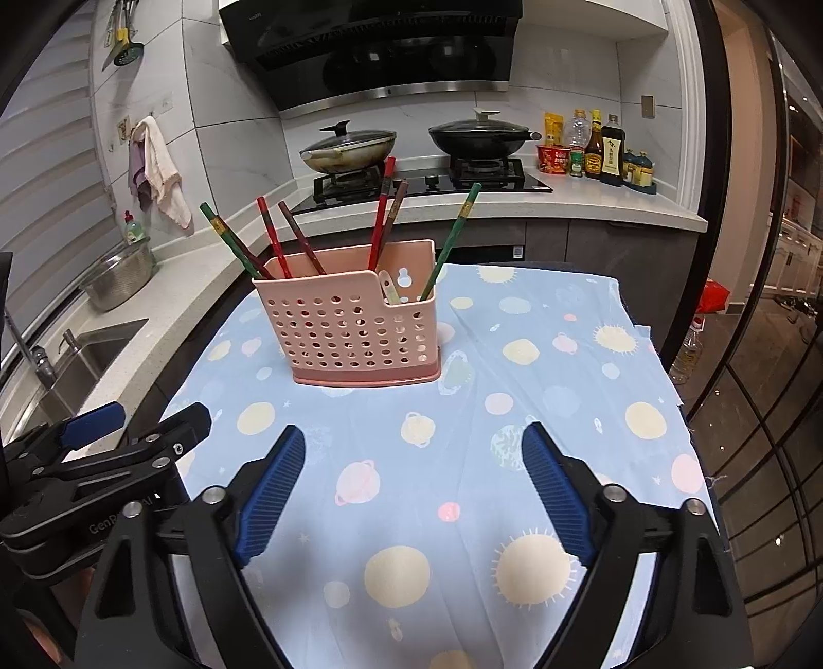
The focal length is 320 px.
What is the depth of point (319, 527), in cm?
24.0
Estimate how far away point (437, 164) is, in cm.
112.8
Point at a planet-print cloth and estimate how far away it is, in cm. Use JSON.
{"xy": [415, 549], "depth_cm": 22.1}
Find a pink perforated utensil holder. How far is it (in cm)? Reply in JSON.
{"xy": [338, 333], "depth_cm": 32.3}
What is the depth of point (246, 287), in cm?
67.2
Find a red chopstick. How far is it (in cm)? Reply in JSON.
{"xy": [261, 200], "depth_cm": 30.9}
